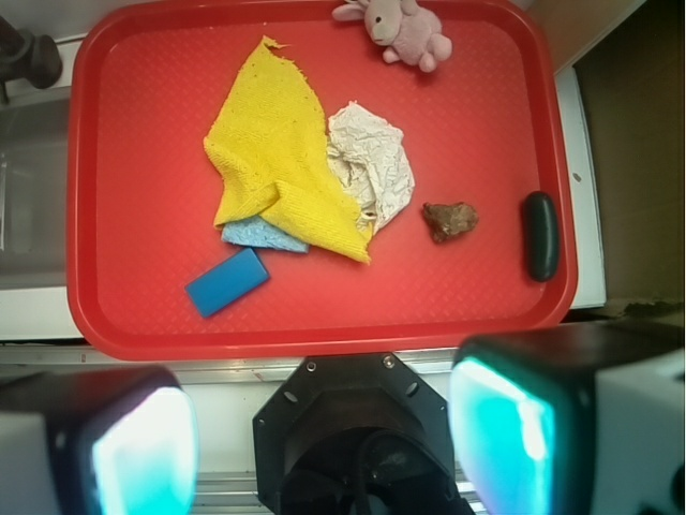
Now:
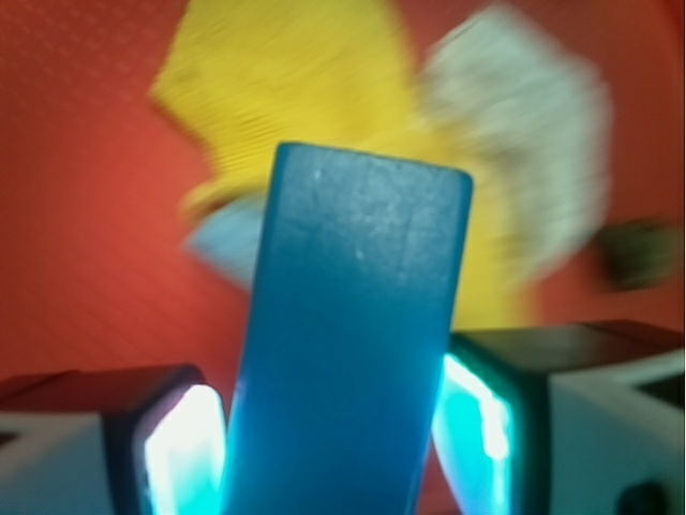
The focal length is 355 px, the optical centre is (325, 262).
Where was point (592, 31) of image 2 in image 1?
[449, 120]
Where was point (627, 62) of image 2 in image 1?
[471, 137]
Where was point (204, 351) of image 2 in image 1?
[223, 256]
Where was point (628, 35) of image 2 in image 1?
[475, 122]
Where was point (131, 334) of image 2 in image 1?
[190, 243]
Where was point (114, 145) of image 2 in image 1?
[199, 156]
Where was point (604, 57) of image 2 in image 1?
[454, 135]
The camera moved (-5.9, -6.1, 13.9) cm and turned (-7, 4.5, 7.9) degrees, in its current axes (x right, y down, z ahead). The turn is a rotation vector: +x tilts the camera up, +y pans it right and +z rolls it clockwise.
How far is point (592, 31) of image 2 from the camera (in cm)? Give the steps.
In image 1: (449, 120)
Lens distortion: too large to triangulate
Depth ≈ 14.4 cm
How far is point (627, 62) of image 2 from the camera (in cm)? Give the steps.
In image 1: (471, 137)
Lens distortion: too large to triangulate
Depth ≈ 14.8 cm
